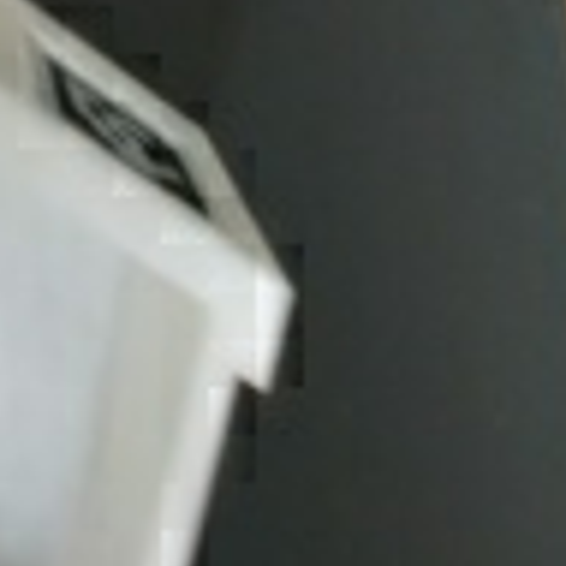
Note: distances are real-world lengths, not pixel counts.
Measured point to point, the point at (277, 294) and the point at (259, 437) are two inches apart.
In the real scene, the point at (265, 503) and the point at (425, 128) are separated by two inches, point to point.
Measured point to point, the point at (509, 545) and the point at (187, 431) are four inches apart.
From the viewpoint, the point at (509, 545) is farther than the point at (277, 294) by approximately three inches.
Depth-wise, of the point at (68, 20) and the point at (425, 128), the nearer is the point at (68, 20).
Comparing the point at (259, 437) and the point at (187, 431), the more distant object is the point at (259, 437).
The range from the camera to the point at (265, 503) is seven inches.
